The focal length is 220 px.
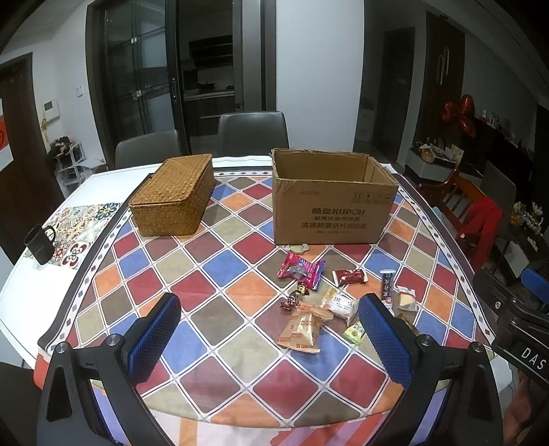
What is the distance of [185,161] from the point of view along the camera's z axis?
56.3cm

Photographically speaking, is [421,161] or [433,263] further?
[421,161]

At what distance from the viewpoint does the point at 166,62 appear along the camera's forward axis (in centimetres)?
115.6

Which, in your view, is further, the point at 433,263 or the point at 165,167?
the point at 165,167

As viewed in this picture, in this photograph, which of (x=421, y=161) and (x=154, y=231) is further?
(x=421, y=161)

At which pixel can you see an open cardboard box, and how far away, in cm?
(328, 208), 37.6 cm

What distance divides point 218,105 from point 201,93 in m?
0.427

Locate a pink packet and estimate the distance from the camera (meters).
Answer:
(300, 270), 0.359 meters

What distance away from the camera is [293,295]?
32.7 centimetres

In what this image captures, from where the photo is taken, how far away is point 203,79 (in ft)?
9.816

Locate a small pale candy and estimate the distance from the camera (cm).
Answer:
(298, 247), 42.1 cm

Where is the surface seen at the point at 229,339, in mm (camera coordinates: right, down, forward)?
(-67, 174, 283)

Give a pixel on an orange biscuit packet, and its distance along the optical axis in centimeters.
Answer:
(302, 331), 26.5 centimeters

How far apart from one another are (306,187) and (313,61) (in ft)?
4.230

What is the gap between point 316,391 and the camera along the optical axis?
0.222 m

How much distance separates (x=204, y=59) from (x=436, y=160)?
372.9cm

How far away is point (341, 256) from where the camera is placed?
0.416m

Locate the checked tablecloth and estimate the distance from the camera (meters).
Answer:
(236, 275), 0.378 meters

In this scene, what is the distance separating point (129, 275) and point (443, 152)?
2.944 metres

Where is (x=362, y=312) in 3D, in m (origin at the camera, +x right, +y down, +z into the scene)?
(0.048, 0.047, 0.102)

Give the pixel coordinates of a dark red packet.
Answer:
(349,276)

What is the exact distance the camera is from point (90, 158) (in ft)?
4.658

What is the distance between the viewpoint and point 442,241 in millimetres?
449
